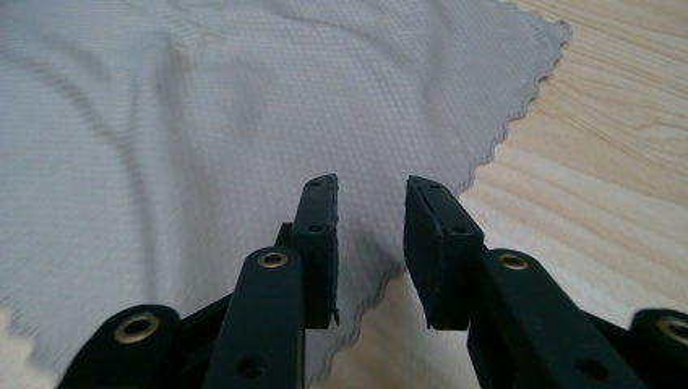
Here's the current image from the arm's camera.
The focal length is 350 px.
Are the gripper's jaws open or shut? Open
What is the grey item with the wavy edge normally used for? Wiping or cleaning things
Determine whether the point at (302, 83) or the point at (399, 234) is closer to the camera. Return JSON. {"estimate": "point at (399, 234)"}
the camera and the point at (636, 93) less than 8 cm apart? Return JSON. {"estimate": false}
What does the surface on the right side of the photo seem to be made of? It seems to be made of light-coloured wood or a wood-look material.
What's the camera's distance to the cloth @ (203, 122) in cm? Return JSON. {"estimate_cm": 14.2}
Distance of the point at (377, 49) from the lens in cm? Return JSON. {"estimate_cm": 16.4}
